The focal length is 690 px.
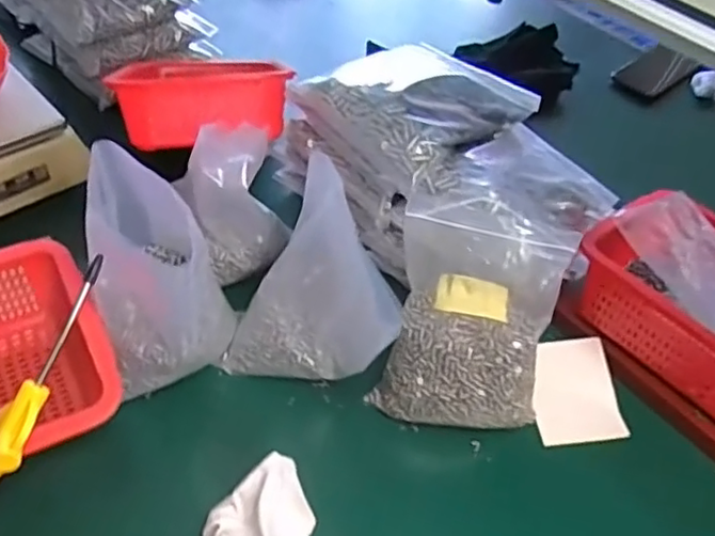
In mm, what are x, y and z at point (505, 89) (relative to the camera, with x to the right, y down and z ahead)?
(158, -191, 731)

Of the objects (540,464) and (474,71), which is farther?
(474,71)

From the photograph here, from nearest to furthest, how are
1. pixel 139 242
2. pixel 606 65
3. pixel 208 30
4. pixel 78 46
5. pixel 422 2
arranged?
1. pixel 139 242
2. pixel 78 46
3. pixel 208 30
4. pixel 606 65
5. pixel 422 2

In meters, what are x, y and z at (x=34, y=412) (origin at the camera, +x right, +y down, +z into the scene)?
(-0.232, 0.104, 0.492)

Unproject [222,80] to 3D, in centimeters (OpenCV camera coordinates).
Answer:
(-14.4, -19.9, 72.9)

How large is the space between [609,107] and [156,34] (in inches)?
27.60

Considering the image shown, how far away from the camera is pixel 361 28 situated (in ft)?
4.003

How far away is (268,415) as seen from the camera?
0.676 m

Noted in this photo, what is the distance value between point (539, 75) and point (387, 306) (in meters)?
0.687

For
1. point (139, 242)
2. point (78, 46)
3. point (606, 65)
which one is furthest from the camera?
point (606, 65)

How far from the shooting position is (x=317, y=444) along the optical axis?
674mm

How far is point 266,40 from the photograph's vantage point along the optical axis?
116.2 cm

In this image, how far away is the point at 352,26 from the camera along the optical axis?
1.224 meters

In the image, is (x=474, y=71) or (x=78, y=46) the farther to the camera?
(x=78, y=46)

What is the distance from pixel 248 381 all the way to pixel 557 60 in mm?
753

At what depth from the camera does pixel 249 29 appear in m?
1.175

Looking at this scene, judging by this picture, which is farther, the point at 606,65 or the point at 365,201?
the point at 606,65

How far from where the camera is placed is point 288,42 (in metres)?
1.172

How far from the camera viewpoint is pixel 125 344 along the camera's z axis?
0.601 meters

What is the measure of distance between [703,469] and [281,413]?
41.9cm

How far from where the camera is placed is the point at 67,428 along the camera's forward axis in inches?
21.77

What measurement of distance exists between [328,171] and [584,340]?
13.70 inches

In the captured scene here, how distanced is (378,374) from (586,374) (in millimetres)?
224
